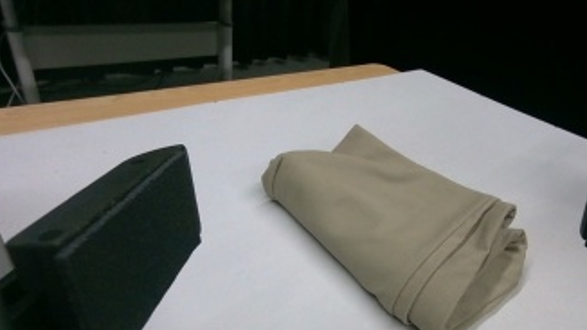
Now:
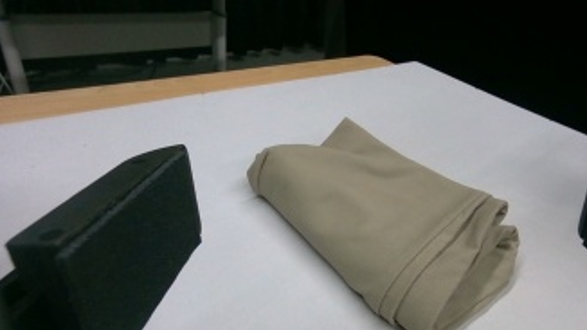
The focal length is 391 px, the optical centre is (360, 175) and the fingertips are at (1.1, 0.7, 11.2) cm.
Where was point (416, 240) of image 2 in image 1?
[428, 242]
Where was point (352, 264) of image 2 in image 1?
[365, 265]
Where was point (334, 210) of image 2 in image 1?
[347, 213]
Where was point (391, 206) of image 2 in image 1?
[402, 210]
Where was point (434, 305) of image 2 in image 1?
[446, 305]
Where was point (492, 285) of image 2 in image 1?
[502, 287]
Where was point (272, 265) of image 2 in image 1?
[287, 267]
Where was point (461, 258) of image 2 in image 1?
[472, 260]
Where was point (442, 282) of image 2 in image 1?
[453, 282]
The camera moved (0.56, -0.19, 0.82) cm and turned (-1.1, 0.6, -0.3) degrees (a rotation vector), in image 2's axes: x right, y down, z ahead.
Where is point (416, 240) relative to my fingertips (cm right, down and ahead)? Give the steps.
Same point in image 1: (428, 242)
Lens distortion: small
Corrected for the turn = (428, 242) rotated by (1.1, -0.6, 0.3) degrees = (423, 235)
Disparity in x = 423 − 416 = 7 px, too small to triangulate
Depth by eye ≈ 23.8 cm
Right of the camera = (x − centre x) × depth ÷ focal length = (416 − 360) × 23.8 ÷ 391 = 3.4 cm
Down from the camera = (y − centre y) × depth ÷ focal length = (240 − 175) × 23.8 ÷ 391 = 4.0 cm
Offset = (right, down, depth) − fingertips = (3.4, 4.0, 23.8) − (1.1, 0.7, 11.2) = (2.3, 3.3, 12.6) cm
Between the fingers? no
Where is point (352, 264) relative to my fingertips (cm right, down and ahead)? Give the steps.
Same point in image 1: (365, 265)
Lens distortion: small
Corrected for the turn = (365, 265) rotated by (1.1, -0.6, 0.3) degrees = (360, 257)
Disparity in x = 360 − 352 = 8 px, too small to triangulate
Depth by eye ≈ 23.3 cm
Right of the camera = (x − centre x) × depth ÷ focal length = (352 − 360) × 23.3 ÷ 391 = -0.5 cm
Down from the camera = (y − centre y) × depth ÷ focal length = (264 − 175) × 23.3 ÷ 391 = 5.3 cm
Offset = (right, down, depth) − fingertips = (-0.5, 5.3, 23.3) − (1.1, 0.7, 11.2) = (-1.6, 4.6, 12.1) cm
Between the fingers? no
